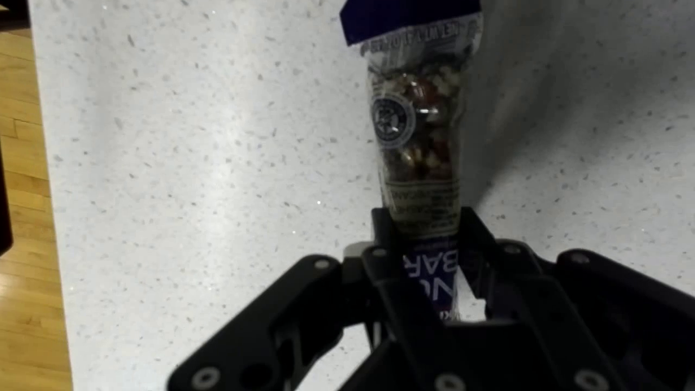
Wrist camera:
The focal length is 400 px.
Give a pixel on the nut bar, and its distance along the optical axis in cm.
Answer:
(420, 147), 14.1 centimeters
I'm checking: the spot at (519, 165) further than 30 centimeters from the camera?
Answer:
No.
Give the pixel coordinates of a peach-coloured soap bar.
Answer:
No peach-coloured soap bar visible.
